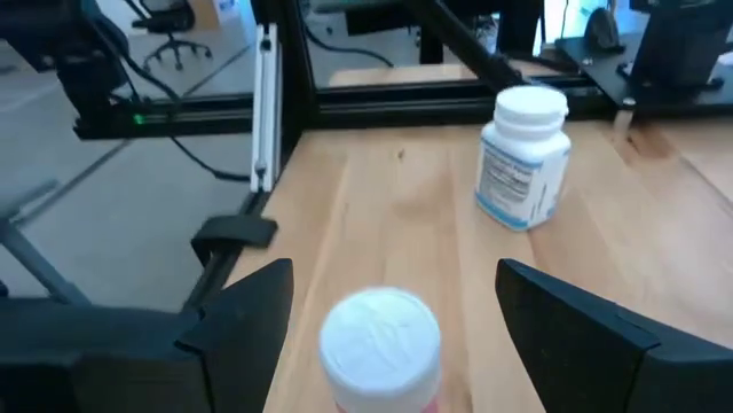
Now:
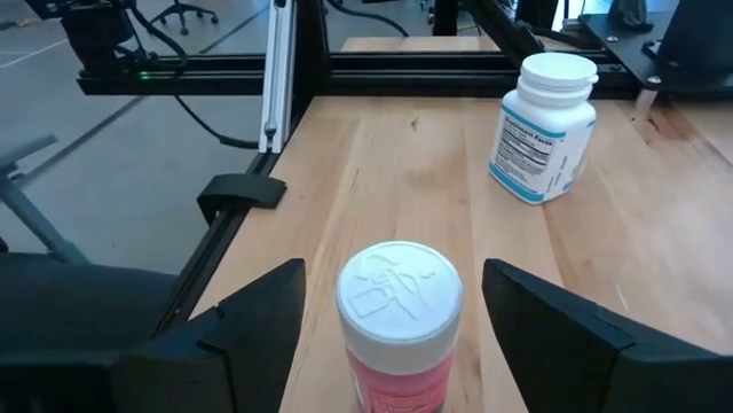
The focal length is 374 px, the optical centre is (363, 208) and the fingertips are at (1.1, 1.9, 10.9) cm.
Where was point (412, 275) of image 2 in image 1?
[392, 324]
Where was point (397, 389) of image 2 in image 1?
out of view
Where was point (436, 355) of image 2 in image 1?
[418, 403]
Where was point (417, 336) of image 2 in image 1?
[397, 387]
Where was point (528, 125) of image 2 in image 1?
[506, 156]
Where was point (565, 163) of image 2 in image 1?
[545, 191]
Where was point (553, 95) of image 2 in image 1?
[528, 128]
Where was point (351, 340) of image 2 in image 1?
[334, 391]
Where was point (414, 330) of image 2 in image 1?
[394, 381]
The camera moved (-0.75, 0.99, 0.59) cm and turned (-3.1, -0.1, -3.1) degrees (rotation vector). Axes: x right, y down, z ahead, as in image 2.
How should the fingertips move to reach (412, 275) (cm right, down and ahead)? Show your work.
Match in image 1: (392, 324)
Lens distortion: small
Without the rotation = (392, 324) rotated by (3.1, 0.1, 3.1) degrees = (387, 304)
Parallax in y = 304 − 275 = 29 px
Pixels from centre = 304 − 208 = 96 px
Depth = (focal length × move down − pixels from centre × move ahead) / parallax = (374 × 0.99 − 96 × 0.59) / 29 = (370.26 − 56.64) / 29 = 313.62 / 29 = 10.8 cm
Right of the camera = (x − centre x) × depth / focal length = (412 − 363) × 10.8 / 374 = 1.4 cm
Down from the camera = (y − centre y) × depth / focal length = (275 − 208) × 10.8 / 374 = 1.9 cm
From the fingertips = (right, down, depth) − fingertips = (1.4, 1.9, 10.8) − (1.1, 1.9, 10.9) = (0.3, 0.0, -0.1) cm
Is that point where the fingertips would close? yes
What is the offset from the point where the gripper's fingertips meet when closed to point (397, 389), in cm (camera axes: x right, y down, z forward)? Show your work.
Match in image 1: out of view, so can't triangulate
Depth by eye ≈ 11.6 cm
Right of the camera = (x − centre x) × depth / focal length = (397 − 363) × 11.6 / 374 = 1.1 cm
Down from the camera = (y − centre y) × depth / focal length = (389 − 208) × 11.6 / 374 = 5.6 cm
From the fingertips = (right, down, depth) − fingertips = (1.1, 5.6, 11.6) − (1.1, 1.9, 10.9) = (0.0, 3.7, 0.7) cm
Is that point where the fingertips would close? no
